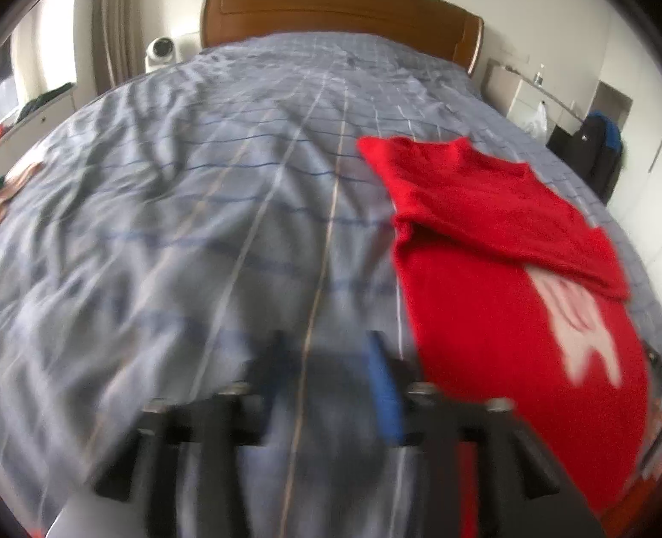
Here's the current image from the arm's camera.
From the bed at (200, 223), how far is the spot at (300, 74)?
Options: 33 in | 17 in | 24 in | 12 in
Answer: 24 in
Tell me the distance between the camera and the spot at (372, 49).
Options: 73 in | 35 in | 51 in
Answer: 35 in
I'm wondering how far the spot at (324, 206) is from the sweater at (498, 262).
Options: 5 in | 3 in
Answer: 5 in
Estimate the true distance between the spot at (336, 140) and the spot at (372, 49).
Options: 44 in | 10 in | 91 in | 21 in
Answer: 44 in
Say whether the sweater at (498, 262) is located less than 15 in from the camera that shot this.
Options: Yes | No
Answer: Yes
Work out how far the bed at (200, 223) is from the camera's viewpoint.
Answer: 6 in
Assess if the spot at (324, 206) is at a larger distance from the camera than the spot at (300, 74).
Options: Yes | No
Answer: No
Say the depth of the spot at (499, 115).
Options: 107 in | 24 in | 51 in | 225 in
Answer: 24 in
